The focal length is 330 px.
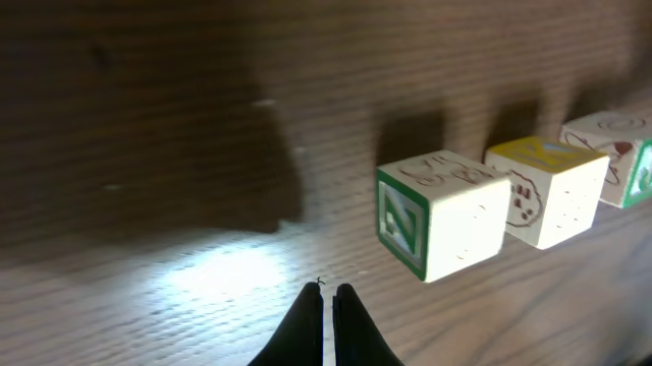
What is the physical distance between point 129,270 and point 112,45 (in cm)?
6.0

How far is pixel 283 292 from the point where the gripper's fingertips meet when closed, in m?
0.028

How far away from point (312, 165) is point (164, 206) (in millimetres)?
44

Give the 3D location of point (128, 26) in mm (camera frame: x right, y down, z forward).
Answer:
(-45, -36, 74)

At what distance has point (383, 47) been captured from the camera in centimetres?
10.1

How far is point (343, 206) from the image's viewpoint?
0.380 feet

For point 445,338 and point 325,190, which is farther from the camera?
point 445,338

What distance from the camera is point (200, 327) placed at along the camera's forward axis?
0.360ft

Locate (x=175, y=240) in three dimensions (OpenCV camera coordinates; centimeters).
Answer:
(-4.4, 1.7, 9.6)

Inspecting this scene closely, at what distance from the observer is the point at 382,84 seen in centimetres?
10.5

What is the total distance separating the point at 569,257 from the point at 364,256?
149mm

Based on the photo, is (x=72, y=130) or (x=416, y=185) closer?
(x=72, y=130)

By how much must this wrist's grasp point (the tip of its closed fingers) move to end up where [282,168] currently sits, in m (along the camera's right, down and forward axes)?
(-0.013, -0.038, 0.006)

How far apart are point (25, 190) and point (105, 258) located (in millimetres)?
25

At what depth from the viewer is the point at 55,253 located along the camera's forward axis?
0.276ft

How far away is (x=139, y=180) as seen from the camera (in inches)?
3.39

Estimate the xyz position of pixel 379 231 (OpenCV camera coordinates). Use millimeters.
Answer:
(19, 18, 123)

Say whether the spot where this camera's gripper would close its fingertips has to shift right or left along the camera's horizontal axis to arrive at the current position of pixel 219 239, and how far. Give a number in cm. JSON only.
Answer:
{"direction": "left", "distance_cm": 3.2}

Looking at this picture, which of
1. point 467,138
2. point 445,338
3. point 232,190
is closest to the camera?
point 232,190

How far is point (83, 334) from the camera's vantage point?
94mm

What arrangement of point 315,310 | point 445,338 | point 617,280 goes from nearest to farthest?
point 315,310 < point 445,338 < point 617,280

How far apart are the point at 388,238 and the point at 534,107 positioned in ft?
0.279

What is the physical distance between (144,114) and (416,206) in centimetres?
7.7

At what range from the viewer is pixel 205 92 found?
8.5cm

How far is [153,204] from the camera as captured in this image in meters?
0.090

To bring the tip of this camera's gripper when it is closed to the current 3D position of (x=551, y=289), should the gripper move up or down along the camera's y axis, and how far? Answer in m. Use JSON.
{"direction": "down", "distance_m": 0.031}

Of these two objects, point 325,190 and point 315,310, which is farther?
point 325,190
